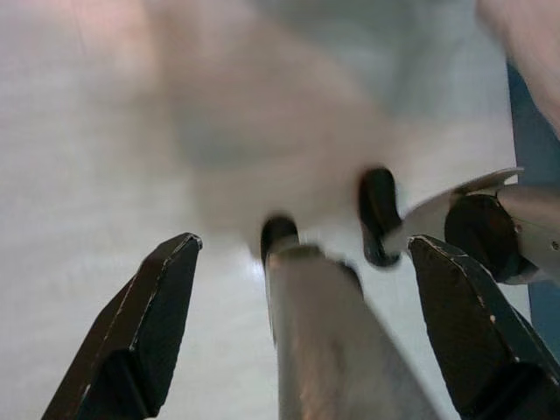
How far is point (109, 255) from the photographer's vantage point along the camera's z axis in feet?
2.07

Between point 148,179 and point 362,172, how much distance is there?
389 mm

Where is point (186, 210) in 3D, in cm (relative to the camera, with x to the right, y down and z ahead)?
(-17.5, 0.1, 65.4)

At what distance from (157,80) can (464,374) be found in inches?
26.00

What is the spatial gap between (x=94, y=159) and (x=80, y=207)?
0.09 m

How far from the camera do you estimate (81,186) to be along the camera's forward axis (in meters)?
0.62

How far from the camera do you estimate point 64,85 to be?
1.979ft

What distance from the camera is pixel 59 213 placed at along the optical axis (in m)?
0.62

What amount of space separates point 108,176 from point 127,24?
0.26 metres

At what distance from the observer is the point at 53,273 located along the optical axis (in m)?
0.62

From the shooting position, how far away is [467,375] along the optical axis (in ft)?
0.26

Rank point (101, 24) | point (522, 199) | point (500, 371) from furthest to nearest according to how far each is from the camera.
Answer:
point (101, 24) → point (522, 199) → point (500, 371)

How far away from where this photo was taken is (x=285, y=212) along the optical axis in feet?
2.16

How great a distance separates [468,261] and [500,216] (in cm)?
26.7

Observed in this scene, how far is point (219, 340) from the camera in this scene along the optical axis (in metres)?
0.68

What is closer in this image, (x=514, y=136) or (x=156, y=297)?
(x=156, y=297)

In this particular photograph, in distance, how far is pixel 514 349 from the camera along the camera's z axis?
0.07 m

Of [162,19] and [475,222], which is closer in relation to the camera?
[475,222]

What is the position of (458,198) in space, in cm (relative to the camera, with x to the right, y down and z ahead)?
(18.1, -1.2, 36.9)

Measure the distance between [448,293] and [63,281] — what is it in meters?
0.69

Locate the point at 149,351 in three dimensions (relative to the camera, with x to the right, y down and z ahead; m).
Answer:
(-0.027, 0.029, 0.073)

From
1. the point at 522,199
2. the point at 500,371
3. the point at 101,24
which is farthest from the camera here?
the point at 101,24

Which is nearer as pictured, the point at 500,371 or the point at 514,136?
the point at 500,371
